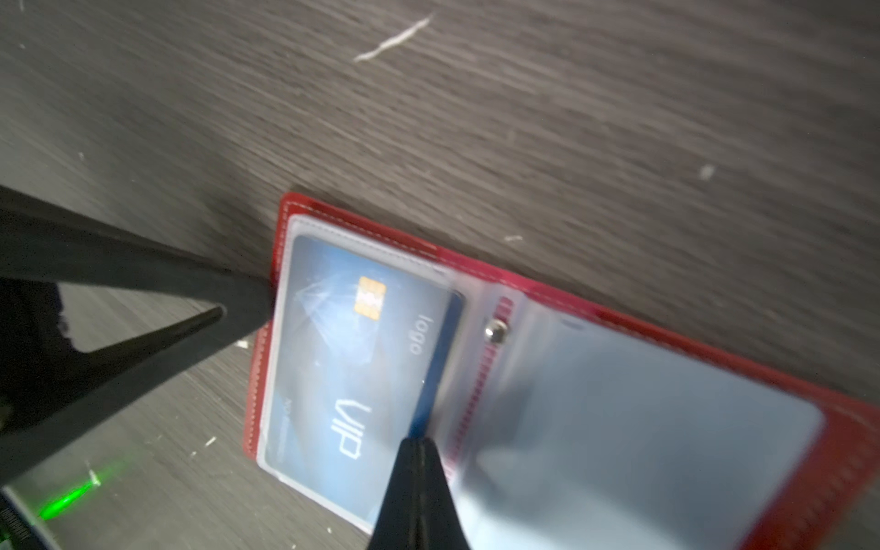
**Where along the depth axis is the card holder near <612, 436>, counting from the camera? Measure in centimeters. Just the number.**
7.9

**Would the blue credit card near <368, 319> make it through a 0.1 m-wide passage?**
yes

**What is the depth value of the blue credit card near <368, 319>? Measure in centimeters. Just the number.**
9.0

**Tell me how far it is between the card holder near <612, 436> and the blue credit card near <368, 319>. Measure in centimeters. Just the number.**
7.1

